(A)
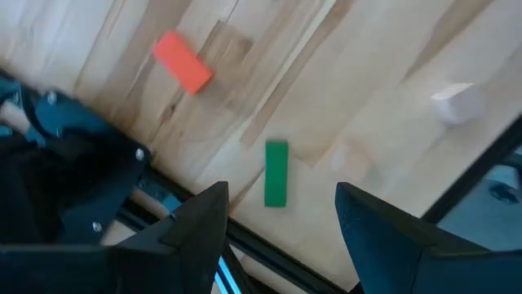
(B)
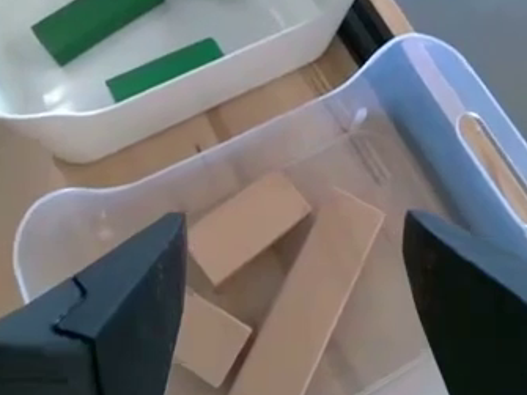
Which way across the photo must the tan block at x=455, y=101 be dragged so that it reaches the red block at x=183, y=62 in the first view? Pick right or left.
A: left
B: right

A

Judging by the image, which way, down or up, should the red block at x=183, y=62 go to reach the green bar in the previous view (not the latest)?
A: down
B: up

A

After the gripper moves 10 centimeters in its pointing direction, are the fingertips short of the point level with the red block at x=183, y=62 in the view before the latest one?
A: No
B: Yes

B

